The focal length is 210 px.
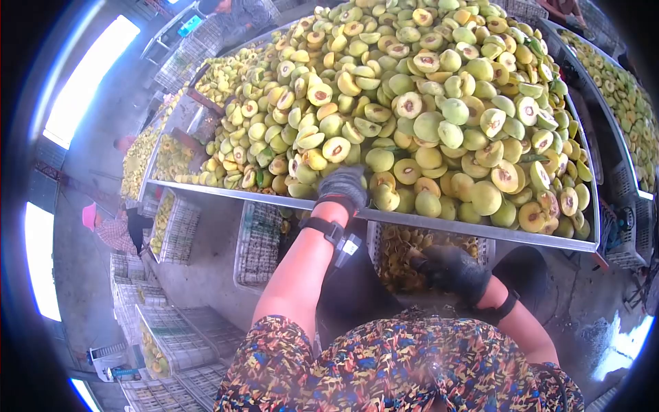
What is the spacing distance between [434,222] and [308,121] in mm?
365

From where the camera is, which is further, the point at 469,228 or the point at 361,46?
the point at 361,46

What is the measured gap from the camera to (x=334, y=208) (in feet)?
1.195

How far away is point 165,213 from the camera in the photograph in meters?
1.101

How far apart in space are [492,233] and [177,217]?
1621 mm

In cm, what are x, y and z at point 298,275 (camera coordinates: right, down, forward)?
(-7.6, 9.5, 30.5)

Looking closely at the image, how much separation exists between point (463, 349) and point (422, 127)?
0.370 metres

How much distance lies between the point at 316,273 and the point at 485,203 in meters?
0.321

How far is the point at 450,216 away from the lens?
1.312ft

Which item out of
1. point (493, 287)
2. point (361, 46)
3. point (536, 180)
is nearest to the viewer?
point (493, 287)

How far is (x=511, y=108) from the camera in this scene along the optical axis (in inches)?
10.85

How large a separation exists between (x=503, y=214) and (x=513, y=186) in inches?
2.44

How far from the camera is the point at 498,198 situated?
32.2 centimetres

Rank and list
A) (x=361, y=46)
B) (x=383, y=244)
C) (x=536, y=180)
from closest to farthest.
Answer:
1. (x=536, y=180)
2. (x=361, y=46)
3. (x=383, y=244)

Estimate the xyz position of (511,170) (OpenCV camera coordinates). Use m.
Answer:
(0.310, -0.081, 0.310)

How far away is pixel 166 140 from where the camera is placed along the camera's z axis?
881mm

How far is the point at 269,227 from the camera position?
2.995 ft

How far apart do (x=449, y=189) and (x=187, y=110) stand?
0.972 meters

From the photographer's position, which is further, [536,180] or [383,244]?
[383,244]

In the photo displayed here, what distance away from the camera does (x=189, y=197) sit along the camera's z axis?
1178 millimetres

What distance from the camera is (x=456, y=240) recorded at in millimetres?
601

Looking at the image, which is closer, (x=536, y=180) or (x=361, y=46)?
(x=536, y=180)

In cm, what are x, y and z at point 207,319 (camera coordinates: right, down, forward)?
(-80.5, 60.8, 89.3)
